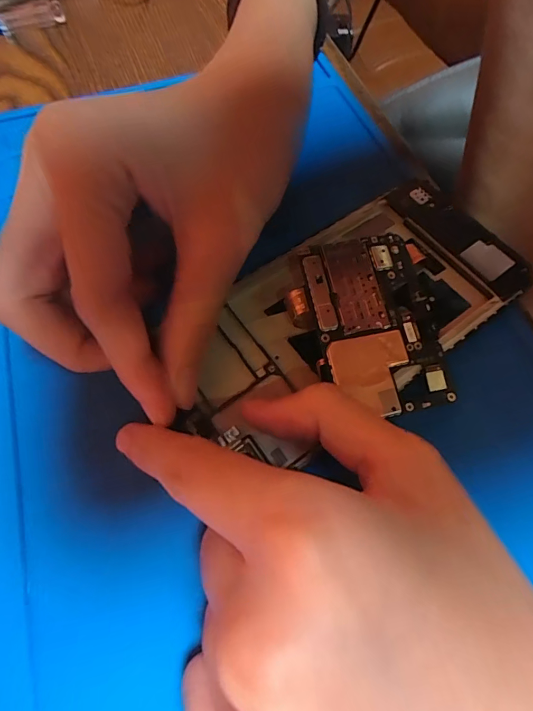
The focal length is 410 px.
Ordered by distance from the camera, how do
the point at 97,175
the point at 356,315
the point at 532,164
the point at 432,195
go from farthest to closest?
1. the point at 532,164
2. the point at 432,195
3. the point at 356,315
4. the point at 97,175

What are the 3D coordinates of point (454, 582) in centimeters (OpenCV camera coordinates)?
(3.7, 4.4, 8.2)

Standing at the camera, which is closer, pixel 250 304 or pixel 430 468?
pixel 430 468

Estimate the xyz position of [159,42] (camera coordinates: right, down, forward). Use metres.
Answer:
(-0.066, -0.192, 0.240)

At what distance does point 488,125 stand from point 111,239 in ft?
0.798

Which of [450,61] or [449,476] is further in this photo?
[450,61]

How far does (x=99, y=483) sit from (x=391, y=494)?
0.307 ft

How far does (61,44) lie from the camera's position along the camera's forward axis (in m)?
0.240

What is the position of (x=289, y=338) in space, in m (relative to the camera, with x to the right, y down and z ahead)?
(0.009, -0.007, 0.153)

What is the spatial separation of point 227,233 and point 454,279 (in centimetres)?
9.5

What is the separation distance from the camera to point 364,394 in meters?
0.137

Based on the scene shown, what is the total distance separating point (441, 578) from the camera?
8.2 centimetres

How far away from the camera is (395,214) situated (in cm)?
17.3

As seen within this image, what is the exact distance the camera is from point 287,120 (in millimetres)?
133

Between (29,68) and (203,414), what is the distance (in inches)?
9.36

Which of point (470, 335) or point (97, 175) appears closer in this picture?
point (97, 175)

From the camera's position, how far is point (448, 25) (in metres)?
0.669

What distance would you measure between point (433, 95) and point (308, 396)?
53.0 cm

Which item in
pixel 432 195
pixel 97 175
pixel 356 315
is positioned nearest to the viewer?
pixel 97 175

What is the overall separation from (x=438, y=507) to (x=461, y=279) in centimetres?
9.7

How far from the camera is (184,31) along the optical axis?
24.7cm

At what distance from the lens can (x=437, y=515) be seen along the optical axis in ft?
0.319

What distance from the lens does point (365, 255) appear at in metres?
0.149
